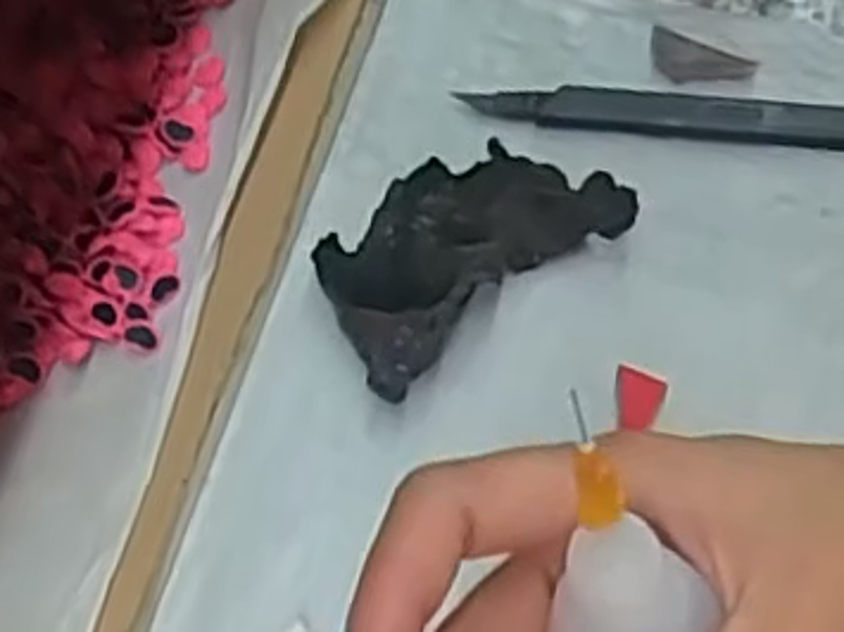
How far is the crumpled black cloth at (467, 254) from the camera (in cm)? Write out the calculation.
Opposite edges: (369, 387), (632, 188)
Actual size ≈ 10.5 cm
Size in the image = √((632 − 369)² + (387 − 188)²) = 330 px
Focal length ≈ 1350 px
Depth = focal length × actual size ÷ size in the image = 1350 × 10.5 ÷ 330 = 43.0 cm
